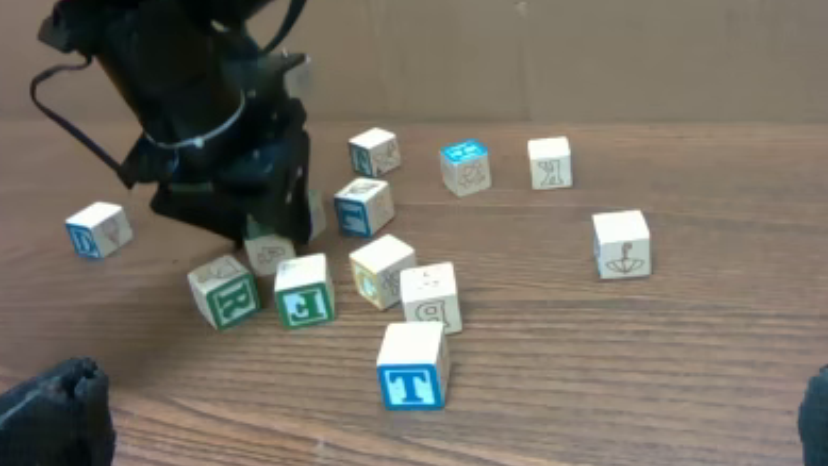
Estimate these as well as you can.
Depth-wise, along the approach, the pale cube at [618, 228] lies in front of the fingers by 28.2 cm.
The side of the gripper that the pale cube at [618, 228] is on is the right.
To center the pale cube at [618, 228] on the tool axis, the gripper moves 8.4 cm right and 14.5 cm down.
